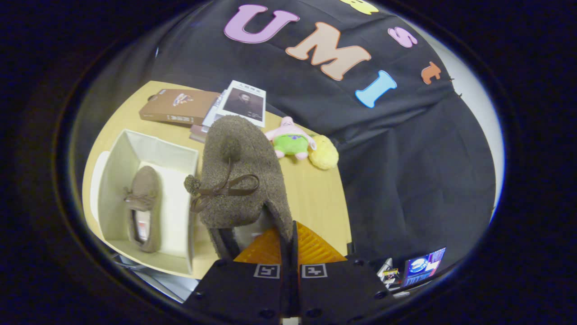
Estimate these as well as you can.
Operator: How far is the wooden table at x=315, y=194 to the yellow plush at x=324, y=152 in millimetres? Leave out the unit.
Robot: 223
Operator: If you measured from the camera, would point x=335, y=72 or the brown flat carton at x=178, y=105 be closer?
Robot: brown flat carton at x=178, y=105
Operator: Along the viewing direction, how far away is the open grey storage box at x=180, y=155 in millimetres? Leave out the unit.
Robot: 255
Operator: I'd like the distance from the camera to the yellow plush at x=324, y=152. Report lengths in millimetres. Leave out the unit.
Robot: 667
